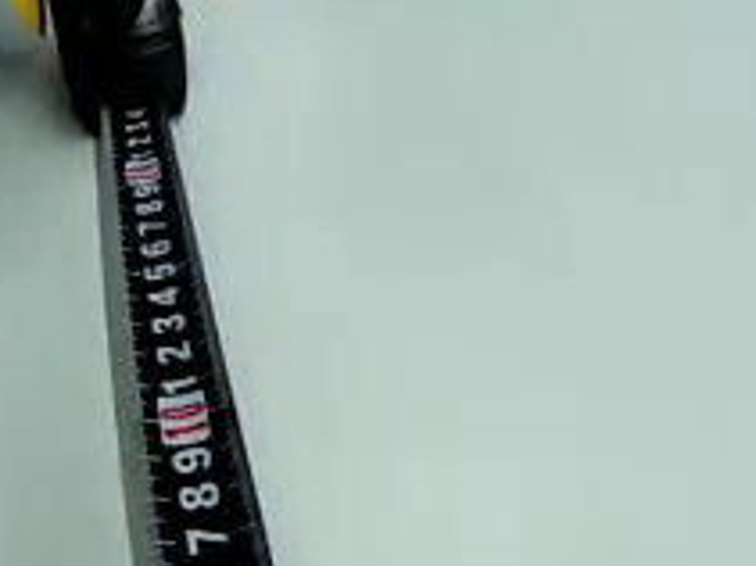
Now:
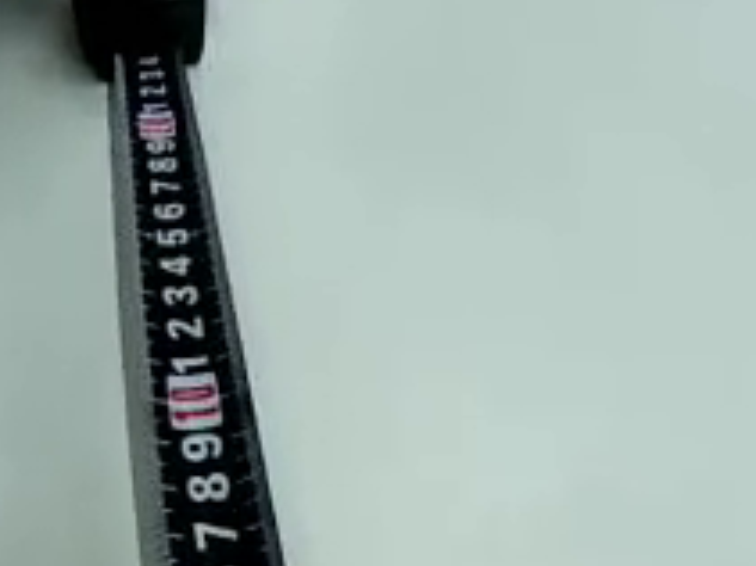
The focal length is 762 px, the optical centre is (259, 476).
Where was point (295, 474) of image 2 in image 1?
[282, 482]
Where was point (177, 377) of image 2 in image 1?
[167, 398]
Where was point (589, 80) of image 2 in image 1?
[554, 123]
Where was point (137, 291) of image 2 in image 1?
[127, 324]
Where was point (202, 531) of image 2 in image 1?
[194, 537]
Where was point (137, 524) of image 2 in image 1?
[130, 532]
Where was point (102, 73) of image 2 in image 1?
[90, 127]
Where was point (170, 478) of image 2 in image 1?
[161, 490]
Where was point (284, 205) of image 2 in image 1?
[266, 249]
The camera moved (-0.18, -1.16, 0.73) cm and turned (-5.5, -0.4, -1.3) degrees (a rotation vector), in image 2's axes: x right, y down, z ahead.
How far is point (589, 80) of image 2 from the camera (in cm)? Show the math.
Same point in image 1: (554, 123)
Lens distortion: too large to triangulate
Depth: about 22.5 cm
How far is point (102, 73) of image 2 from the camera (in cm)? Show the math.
Same point in image 1: (90, 127)
Lens distortion: too large to triangulate
Depth: about 22.9 cm
